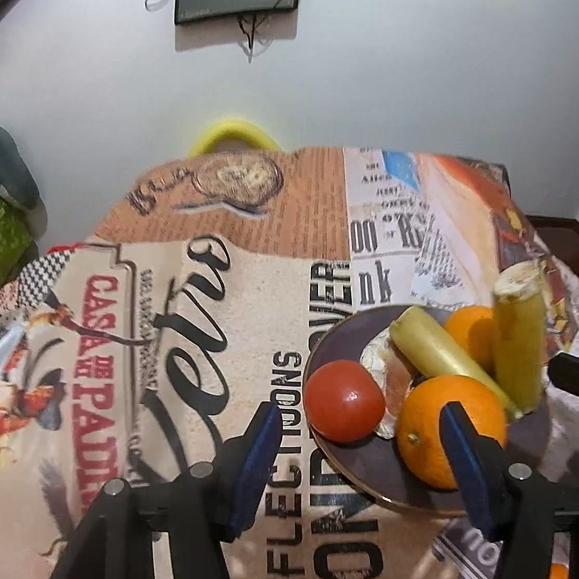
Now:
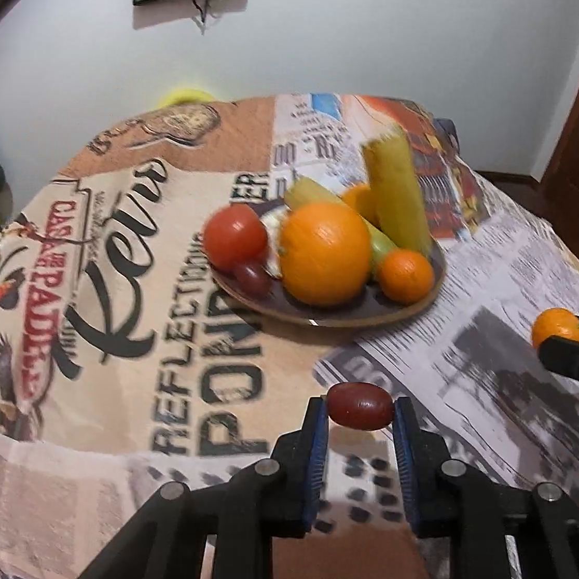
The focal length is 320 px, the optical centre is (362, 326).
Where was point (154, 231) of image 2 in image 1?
[223, 344]
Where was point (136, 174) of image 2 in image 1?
[191, 254]
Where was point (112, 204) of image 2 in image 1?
[164, 296]
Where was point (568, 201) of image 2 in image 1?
out of view
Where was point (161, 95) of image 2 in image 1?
[205, 127]
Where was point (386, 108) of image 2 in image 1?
[465, 176]
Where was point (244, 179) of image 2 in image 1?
[321, 271]
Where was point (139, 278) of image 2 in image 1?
[216, 420]
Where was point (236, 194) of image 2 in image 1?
[315, 295]
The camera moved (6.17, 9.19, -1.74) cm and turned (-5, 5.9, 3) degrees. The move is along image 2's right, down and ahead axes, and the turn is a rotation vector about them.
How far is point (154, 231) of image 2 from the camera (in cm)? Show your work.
Same point in image 1: (223, 344)
Lens distortion: too large to triangulate
Depth ≈ 25.1 cm
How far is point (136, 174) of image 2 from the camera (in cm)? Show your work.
Same point in image 1: (191, 254)
Lens distortion: too large to triangulate
Depth ≈ 27.2 cm
